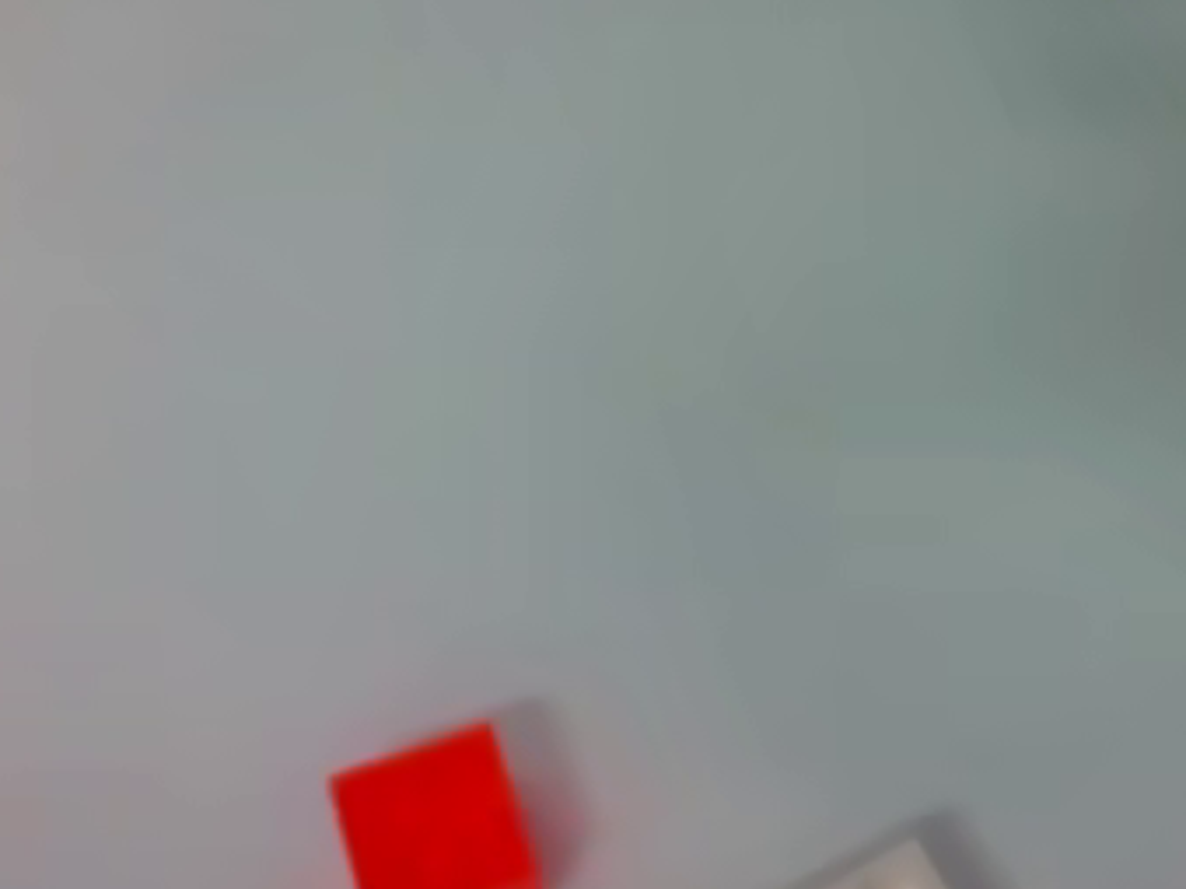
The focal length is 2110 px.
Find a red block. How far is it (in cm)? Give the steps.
Position in the image: (428, 817)
Endpoints: (356, 869), (522, 813)
Size in the image = √((522 − 356)² + (869 − 813)²) = 175 px
Physical size ≈ 1.6 cm
Depth = focal length × physical size / size in the image = 2110 × 1.6 / 175 = 19.3 cm
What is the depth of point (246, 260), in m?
0.24
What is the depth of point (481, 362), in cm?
23.5
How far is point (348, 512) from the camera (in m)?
0.23
